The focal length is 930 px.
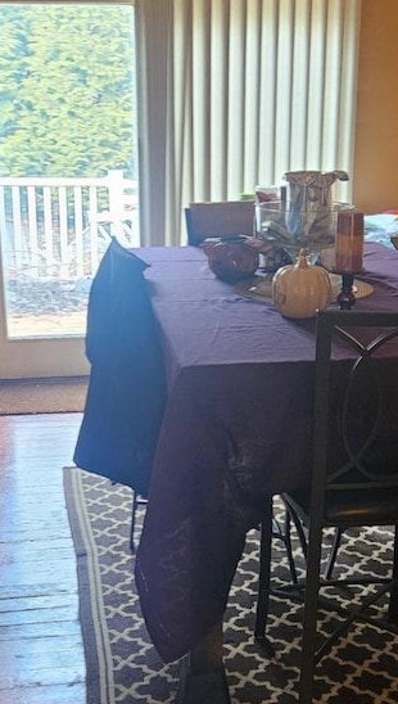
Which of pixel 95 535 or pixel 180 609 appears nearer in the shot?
pixel 180 609

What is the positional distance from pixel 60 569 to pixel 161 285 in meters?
0.96

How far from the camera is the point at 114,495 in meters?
3.51

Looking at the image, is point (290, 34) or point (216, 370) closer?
point (216, 370)

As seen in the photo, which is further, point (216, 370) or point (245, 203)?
point (245, 203)

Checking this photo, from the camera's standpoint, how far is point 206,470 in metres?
1.97

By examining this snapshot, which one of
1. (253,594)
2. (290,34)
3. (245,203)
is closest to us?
(253,594)

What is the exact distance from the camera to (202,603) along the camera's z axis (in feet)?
6.58

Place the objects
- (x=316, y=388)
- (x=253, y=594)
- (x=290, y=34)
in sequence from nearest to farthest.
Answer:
(x=316, y=388), (x=253, y=594), (x=290, y=34)

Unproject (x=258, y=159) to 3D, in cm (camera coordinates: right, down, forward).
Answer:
(30, -97, 479)

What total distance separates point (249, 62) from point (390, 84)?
0.75 meters

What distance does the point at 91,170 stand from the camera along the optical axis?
475 centimetres

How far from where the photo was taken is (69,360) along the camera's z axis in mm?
4929

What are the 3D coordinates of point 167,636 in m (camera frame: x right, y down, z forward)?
(-0.07, 0.62, 2.01)

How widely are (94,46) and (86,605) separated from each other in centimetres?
293

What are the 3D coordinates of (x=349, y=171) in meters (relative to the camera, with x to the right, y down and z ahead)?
(0.78, -0.93, 4.87)

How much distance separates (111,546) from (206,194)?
2266 mm

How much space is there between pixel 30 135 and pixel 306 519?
3.10m

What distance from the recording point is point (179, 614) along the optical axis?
2.00m

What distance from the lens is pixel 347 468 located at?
2.03m

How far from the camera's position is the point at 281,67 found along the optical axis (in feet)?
15.4

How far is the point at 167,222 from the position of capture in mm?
4778

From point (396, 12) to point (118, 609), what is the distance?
341cm
